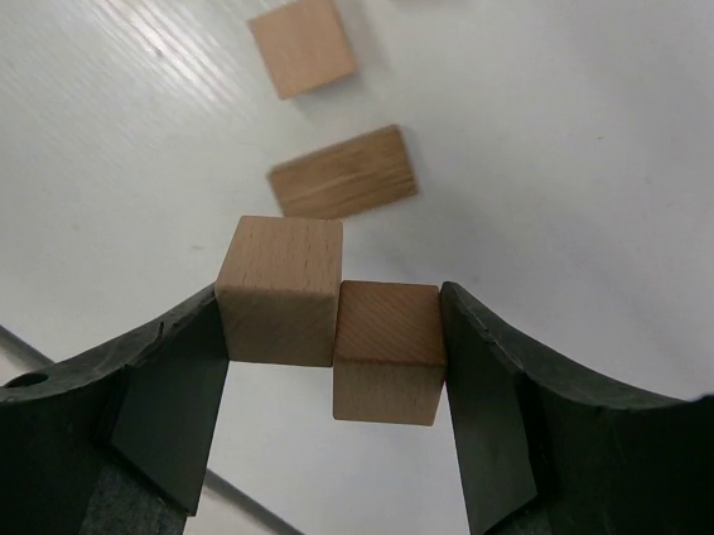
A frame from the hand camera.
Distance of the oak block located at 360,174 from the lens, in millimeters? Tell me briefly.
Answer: The distance from the camera to the oak block located at 360,174 is 210 mm.
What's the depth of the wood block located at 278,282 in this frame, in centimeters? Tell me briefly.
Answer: The wood block located at 278,282 appears at a camera distance of 12 cm.
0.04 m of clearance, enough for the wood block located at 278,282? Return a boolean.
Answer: true
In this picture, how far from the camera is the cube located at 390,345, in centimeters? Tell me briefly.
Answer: The cube located at 390,345 sits 13 cm from the camera.
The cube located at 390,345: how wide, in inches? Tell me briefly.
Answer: From the image, the width of the cube located at 390,345 is estimated at 1 in.
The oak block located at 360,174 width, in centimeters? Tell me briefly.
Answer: The span of the oak block located at 360,174 from edge to edge is 3 cm.
